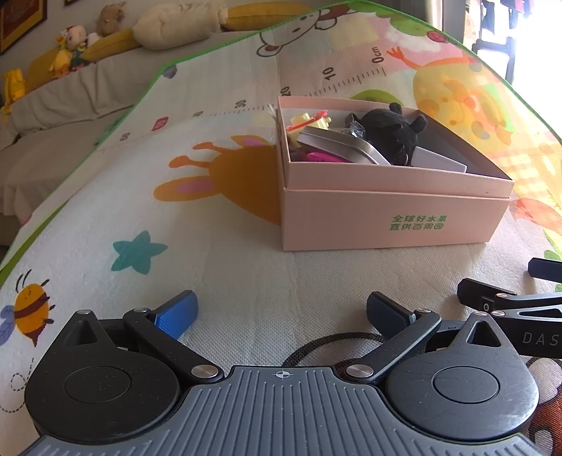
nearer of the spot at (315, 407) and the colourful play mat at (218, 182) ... spot at (315, 407)
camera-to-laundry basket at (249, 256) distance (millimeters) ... No laundry basket visible.
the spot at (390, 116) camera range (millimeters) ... 247
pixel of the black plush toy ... (390, 135)
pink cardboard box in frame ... Yes.
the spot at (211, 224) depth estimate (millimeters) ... 208
